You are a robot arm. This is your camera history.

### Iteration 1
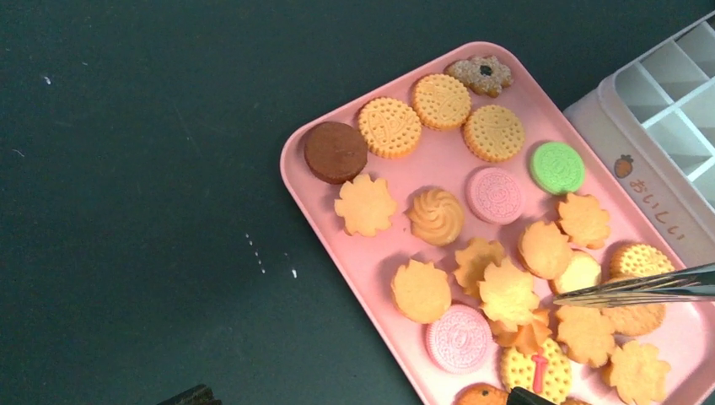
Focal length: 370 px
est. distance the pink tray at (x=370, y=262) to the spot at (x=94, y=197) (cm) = 19.1
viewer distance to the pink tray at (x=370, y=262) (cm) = 25.1

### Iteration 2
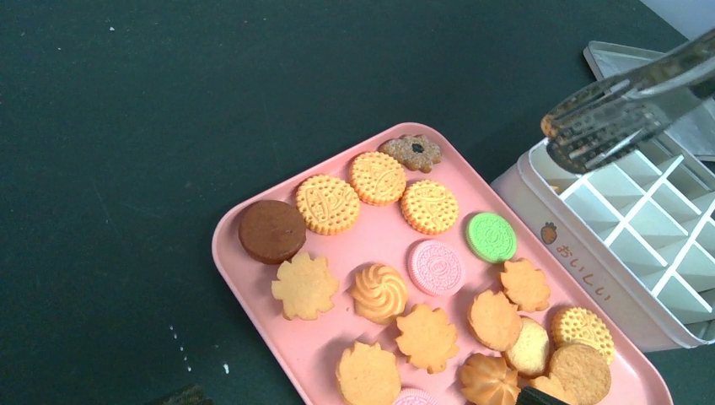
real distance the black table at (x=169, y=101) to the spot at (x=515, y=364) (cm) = 32.6
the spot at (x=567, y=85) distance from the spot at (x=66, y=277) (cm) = 52.1
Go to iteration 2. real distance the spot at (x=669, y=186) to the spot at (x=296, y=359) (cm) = 35.1

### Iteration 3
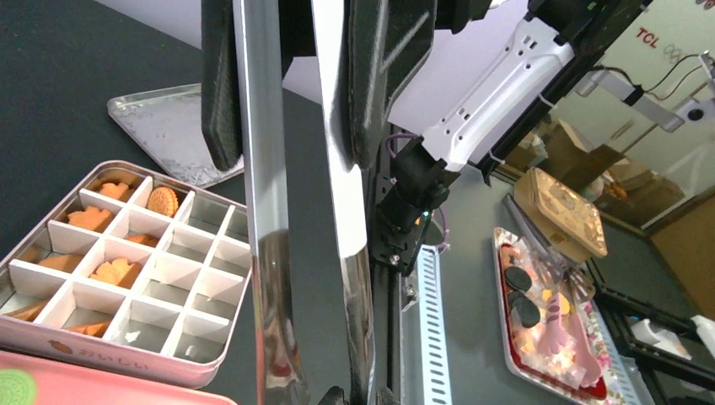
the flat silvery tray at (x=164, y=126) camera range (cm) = 51.4

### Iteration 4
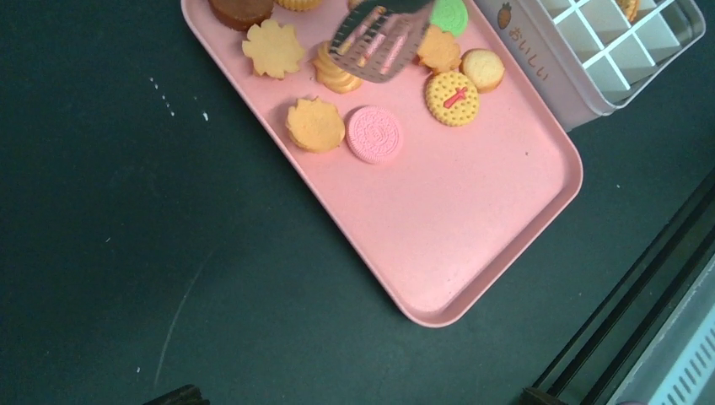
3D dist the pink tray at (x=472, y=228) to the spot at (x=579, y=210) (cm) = 11.8
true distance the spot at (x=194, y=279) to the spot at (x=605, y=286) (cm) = 34.1
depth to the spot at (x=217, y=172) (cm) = 24.5

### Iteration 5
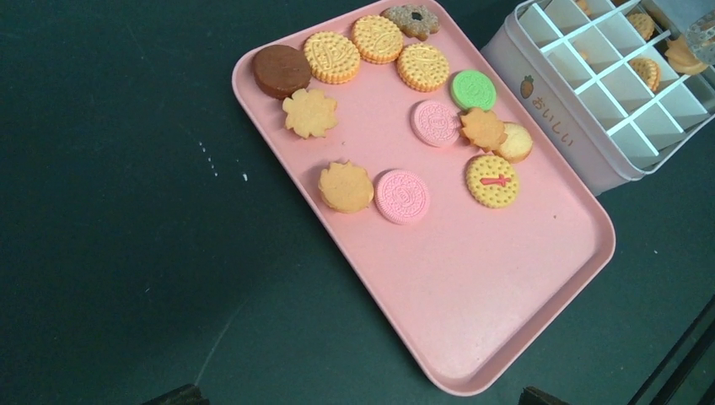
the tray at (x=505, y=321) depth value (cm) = 28.2
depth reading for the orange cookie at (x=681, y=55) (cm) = 35.8
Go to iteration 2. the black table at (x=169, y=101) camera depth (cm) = 29.2
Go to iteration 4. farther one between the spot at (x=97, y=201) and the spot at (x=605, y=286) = spot at (x=605, y=286)
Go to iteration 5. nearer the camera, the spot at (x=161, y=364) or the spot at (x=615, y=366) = spot at (x=161, y=364)
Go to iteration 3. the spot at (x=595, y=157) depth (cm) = 284.6
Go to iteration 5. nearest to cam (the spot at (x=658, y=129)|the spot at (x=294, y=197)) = spot at (x=294, y=197)
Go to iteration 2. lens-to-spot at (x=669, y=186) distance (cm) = 32.5
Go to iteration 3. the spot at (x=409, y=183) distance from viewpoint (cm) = 51.2
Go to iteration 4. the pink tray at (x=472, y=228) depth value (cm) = 29.5
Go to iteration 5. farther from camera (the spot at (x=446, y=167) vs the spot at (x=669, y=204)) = spot at (x=669, y=204)
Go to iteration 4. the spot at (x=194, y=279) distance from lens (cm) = 23.0
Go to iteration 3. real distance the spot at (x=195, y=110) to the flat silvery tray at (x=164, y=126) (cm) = 6.3
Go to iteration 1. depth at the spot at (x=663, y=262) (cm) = 26.9
